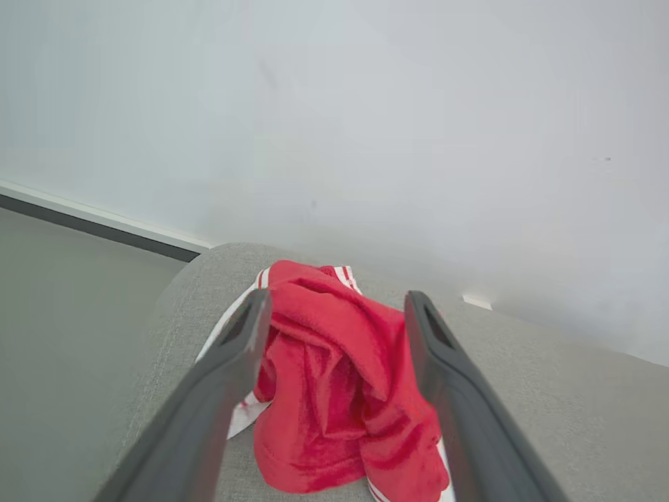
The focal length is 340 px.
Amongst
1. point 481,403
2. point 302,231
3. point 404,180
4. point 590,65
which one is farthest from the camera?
point 302,231

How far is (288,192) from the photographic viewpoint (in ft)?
1.929

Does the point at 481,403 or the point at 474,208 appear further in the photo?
the point at 474,208

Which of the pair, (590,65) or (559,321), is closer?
(590,65)

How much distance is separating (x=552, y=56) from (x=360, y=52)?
0.766 feet

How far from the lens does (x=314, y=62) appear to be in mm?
459

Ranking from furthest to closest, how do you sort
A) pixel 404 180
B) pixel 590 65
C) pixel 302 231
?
1. pixel 302 231
2. pixel 404 180
3. pixel 590 65

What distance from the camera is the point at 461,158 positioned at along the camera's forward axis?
510 mm

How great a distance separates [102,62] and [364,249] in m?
0.486

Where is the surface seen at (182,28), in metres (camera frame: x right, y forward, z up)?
(-0.196, 0.454, 0.286)

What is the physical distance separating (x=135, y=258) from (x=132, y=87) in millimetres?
375

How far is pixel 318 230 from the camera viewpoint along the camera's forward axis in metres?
0.629

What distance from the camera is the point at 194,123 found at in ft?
1.744

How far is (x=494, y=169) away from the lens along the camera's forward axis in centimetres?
51.3

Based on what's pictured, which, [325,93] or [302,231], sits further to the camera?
[302,231]

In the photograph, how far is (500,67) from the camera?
0.433m

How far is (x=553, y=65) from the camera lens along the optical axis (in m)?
0.421

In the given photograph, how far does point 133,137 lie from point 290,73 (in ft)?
0.924

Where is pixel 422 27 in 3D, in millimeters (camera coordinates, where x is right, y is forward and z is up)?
(104, 420, 266)

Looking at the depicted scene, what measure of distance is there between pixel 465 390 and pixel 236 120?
0.532 metres

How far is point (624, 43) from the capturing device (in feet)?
1.293

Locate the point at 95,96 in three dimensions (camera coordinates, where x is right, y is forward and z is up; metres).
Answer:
(-0.360, 0.523, 0.232)

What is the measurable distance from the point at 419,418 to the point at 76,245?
0.801 metres
